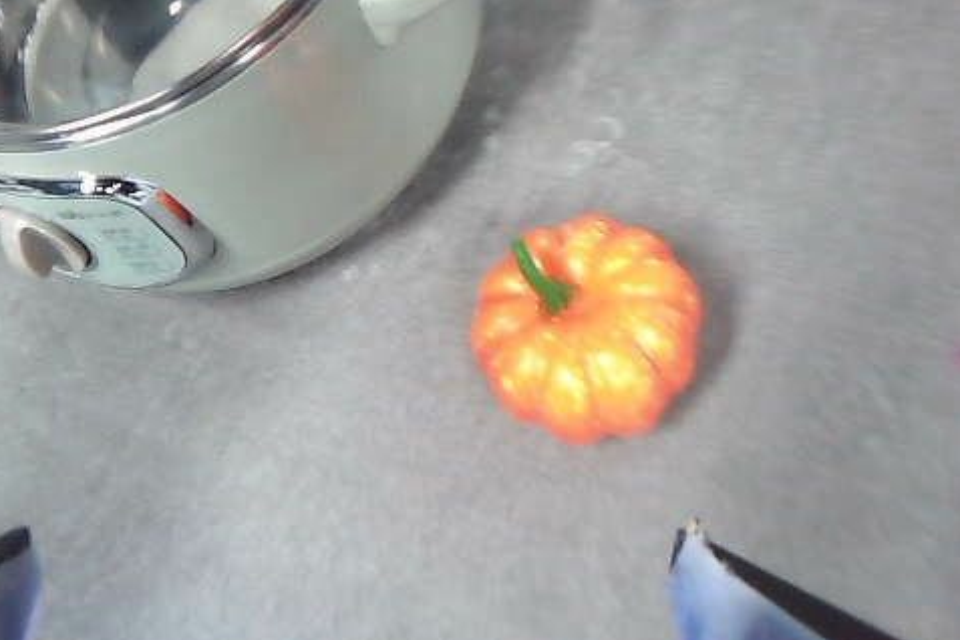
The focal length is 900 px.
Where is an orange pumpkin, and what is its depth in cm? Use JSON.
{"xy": [586, 329], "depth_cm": 31.4}
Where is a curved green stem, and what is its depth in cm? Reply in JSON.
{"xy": [554, 294], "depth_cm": 31.5}
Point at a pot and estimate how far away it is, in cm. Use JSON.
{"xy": [174, 93], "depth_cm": 28.9}
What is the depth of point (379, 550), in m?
0.36
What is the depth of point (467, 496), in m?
0.36
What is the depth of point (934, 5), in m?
0.37
